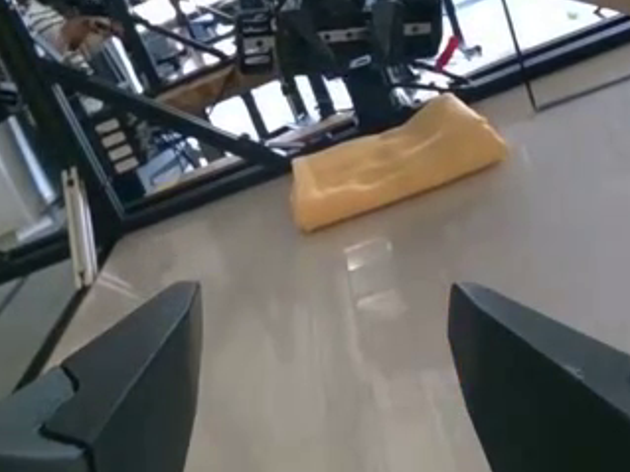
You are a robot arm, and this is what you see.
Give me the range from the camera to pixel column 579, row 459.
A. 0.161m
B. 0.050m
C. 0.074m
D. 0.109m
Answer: C. 0.074m
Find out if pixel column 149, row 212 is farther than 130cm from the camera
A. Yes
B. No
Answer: B. No
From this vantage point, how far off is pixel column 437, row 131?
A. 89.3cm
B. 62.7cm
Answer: B. 62.7cm
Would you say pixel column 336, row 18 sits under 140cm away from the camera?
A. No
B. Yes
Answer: B. Yes
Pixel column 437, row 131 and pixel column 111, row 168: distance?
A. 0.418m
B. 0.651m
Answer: A. 0.418m
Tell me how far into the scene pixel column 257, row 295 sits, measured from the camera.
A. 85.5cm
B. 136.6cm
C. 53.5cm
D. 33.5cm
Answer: C. 53.5cm
